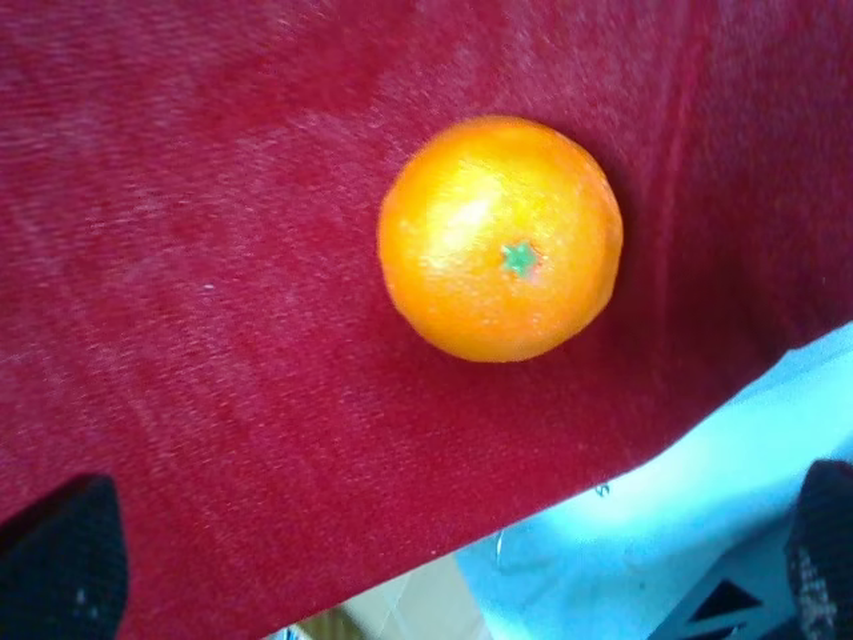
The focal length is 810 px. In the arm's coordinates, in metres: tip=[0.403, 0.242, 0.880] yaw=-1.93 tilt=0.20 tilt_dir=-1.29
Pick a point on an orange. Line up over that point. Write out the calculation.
Orange: pixel (501, 220)
Going straight down, the gripper lands at: (365, 287)
Gap right in the picture ≈ 0.033 m
Gap up in the picture ≈ 0.029 m
Picture right, in the arm's axes = (cos(yaw), sin(yaw)) = (cos(-1.93), sin(-1.93)) = (-0.352, -0.936)
Picture up, in the arm's axes = (-sin(yaw), cos(yaw)) = (0.936, -0.352)
Move = gap right * picture right + gap up * picture up = 0.033 * (-0.352, -0.936) + 0.029 * (0.936, -0.352) = (0.016, -0.041) m
Goal = tip + move = (0.403, 0.242) + (0.016, -0.041) = (0.419, 0.201) m
Distance to move = sqrt(0.016^2 + (-0.041)^2) = 0.044 m
Already lined up (within 0.02 m)? 0.044 >= 0.02, so no
